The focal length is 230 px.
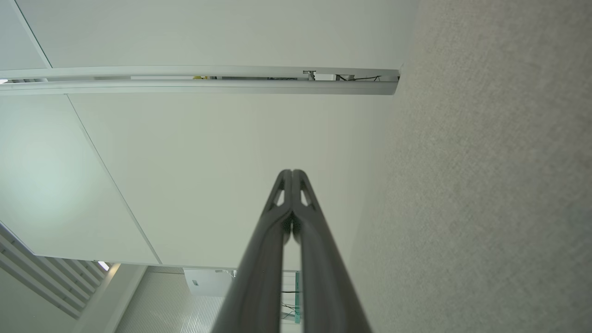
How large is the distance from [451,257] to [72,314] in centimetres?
373.3

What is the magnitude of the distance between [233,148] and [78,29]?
1.763ft

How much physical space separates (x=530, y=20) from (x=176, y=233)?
4.173 ft

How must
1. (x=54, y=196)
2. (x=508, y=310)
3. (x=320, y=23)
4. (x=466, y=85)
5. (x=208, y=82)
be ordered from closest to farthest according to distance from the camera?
(x=508, y=310) < (x=466, y=85) < (x=320, y=23) < (x=208, y=82) < (x=54, y=196)

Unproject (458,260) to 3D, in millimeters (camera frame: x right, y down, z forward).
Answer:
(138, 82, 187)

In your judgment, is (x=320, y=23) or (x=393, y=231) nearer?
(x=393, y=231)

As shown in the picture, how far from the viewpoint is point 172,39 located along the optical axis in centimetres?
60.1

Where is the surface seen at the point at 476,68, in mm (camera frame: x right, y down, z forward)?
(141, -75, 172)

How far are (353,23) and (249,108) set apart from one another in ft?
1.20

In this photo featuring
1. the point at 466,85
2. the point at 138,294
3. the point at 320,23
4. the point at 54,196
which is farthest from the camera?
the point at 138,294

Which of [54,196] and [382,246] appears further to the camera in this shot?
[54,196]

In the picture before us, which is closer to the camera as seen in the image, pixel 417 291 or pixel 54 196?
pixel 417 291

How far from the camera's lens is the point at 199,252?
1.17 metres

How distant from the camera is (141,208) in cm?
100.5

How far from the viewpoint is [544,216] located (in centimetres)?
11.9

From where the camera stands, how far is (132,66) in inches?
25.64

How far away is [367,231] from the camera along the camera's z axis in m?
0.47

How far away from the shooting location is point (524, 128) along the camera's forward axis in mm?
131

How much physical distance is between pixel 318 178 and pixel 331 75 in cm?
36.8

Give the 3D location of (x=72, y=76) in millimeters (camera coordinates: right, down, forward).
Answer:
(-702, -276, 683)

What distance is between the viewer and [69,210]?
3.424 feet

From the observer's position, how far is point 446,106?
21.0 centimetres

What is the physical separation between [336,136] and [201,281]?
1568mm
